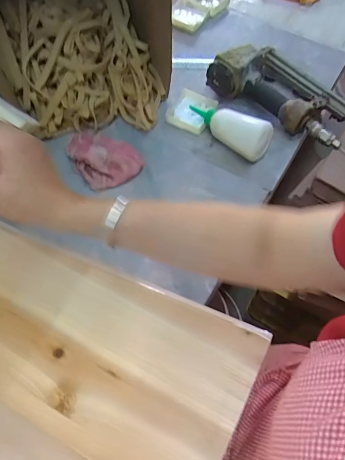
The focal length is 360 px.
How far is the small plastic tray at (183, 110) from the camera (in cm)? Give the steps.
Edges: (167, 110), (205, 127)
Physical size ≈ 7.4 cm
Size in pixels = sqrt((205 - 167)^2 + (127 - 110)^2) = 42 px
Depth = focal length * physical size / size in pixels = 360 * 7.4 / 42 = 63.4 cm
